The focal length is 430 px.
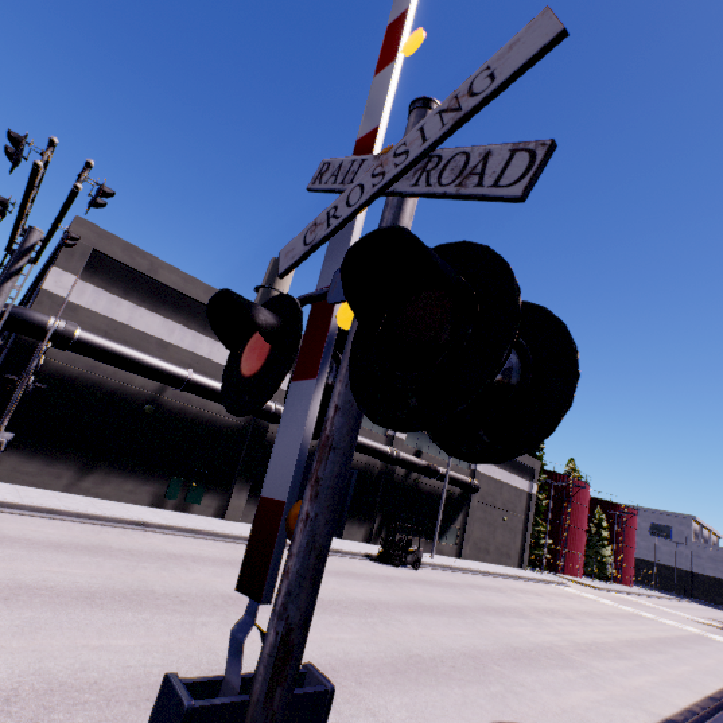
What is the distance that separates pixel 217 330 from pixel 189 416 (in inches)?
805

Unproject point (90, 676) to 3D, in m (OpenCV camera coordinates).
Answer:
(-3.60, 4.19, 5.72)

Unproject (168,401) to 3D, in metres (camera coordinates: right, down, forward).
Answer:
(-9.23, 1.93, 20.66)

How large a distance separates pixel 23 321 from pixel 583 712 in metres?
20.6

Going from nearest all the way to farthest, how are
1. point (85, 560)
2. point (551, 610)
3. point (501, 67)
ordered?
point (501, 67)
point (85, 560)
point (551, 610)

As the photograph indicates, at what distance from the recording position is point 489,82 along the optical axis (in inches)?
80.3

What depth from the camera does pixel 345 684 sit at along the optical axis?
24.4ft

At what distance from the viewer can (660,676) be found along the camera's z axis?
554 inches

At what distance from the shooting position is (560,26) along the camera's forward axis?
1.83 meters

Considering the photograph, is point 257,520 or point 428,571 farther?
point 428,571

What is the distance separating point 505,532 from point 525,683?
111 feet

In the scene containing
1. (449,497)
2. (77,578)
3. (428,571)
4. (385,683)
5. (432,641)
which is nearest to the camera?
(385,683)

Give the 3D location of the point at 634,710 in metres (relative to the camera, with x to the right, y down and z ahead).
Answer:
(6.42, 8.19, 10.08)

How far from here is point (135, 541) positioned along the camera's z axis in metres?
13.7

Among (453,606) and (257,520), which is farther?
(453,606)

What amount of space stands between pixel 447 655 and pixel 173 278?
744 inches

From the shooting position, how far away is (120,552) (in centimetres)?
1204

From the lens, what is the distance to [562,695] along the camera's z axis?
32.1 ft

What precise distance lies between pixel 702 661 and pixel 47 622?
24985mm

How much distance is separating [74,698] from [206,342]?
59.6ft

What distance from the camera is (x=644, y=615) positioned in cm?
3161

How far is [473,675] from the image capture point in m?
9.59

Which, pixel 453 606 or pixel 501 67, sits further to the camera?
pixel 453 606
